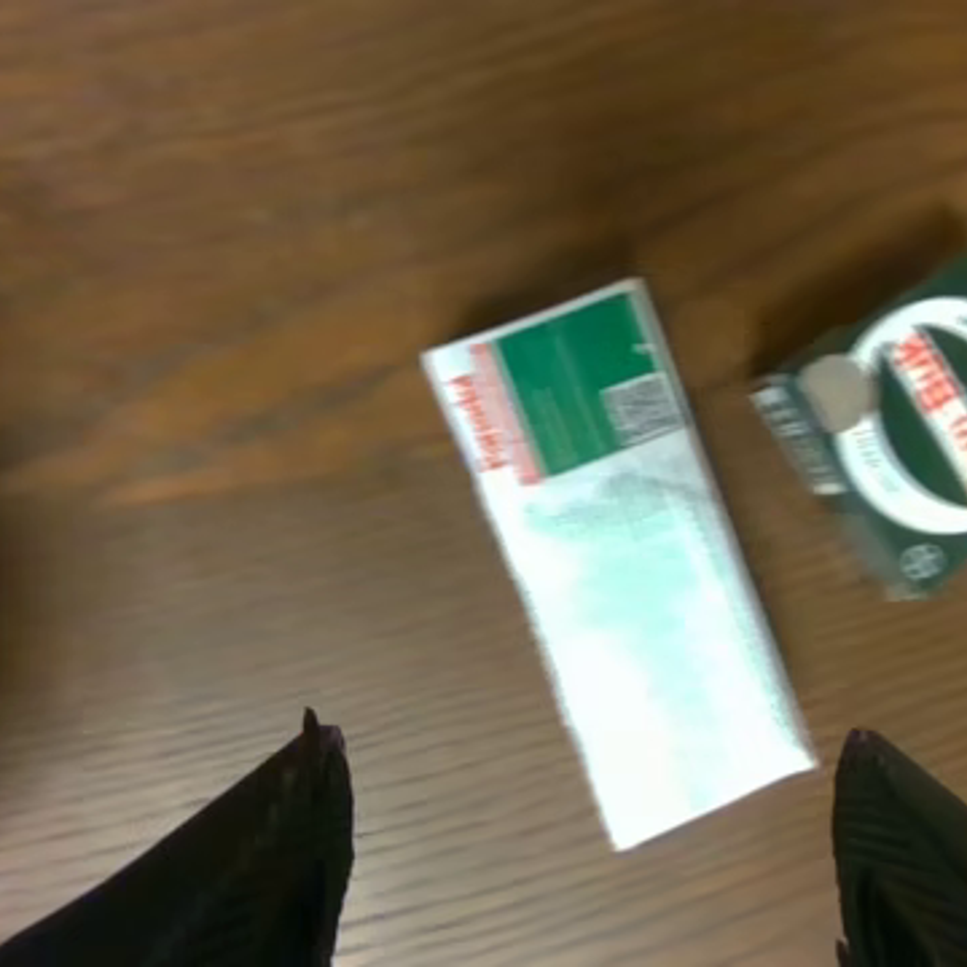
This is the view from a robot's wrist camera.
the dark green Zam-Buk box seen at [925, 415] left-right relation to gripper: right
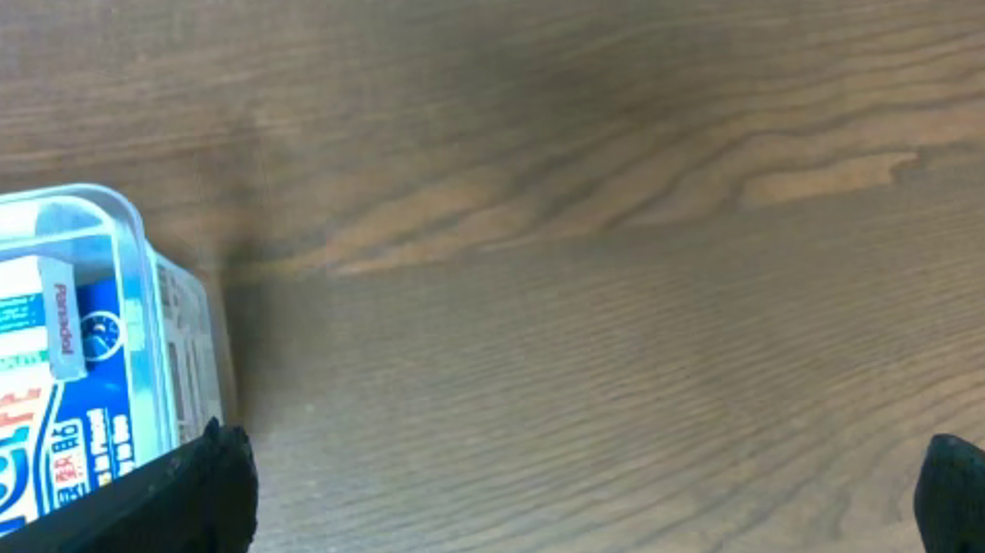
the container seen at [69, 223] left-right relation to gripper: left
